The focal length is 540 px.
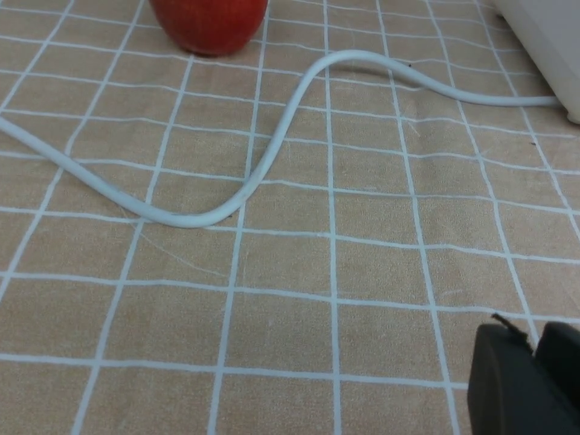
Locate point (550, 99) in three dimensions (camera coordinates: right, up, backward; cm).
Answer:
(18.8, 8.5, -39.0)

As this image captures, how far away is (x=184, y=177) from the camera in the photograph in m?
0.28

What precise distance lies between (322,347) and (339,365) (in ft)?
0.03

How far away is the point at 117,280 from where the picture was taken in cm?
23.2

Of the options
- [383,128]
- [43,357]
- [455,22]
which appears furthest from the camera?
[455,22]

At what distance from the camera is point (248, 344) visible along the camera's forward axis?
223 millimetres

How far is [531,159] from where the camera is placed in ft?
1.14

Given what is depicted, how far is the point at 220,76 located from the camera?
363 millimetres

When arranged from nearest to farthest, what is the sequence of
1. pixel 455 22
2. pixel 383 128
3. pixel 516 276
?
pixel 516 276, pixel 383 128, pixel 455 22

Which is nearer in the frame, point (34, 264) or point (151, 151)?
point (34, 264)

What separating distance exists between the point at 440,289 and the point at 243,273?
97mm

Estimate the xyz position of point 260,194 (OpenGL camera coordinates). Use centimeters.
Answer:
(-1.5, 1.2, -28.8)

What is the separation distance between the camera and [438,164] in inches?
13.33

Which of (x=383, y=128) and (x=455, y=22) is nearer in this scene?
(x=383, y=128)

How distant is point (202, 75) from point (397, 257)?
17.9 cm

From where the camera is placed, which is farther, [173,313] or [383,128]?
[383,128]

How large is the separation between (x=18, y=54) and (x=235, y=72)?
12.9 centimetres

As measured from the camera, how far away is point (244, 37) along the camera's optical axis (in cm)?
36.3

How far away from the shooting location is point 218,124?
1.067ft

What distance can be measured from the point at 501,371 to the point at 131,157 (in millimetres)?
236

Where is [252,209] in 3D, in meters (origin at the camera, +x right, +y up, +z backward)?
(-0.019, 0.004, -0.279)

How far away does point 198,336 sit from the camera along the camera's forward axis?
22.1cm

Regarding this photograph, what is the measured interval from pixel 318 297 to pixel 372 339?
3.1 centimetres
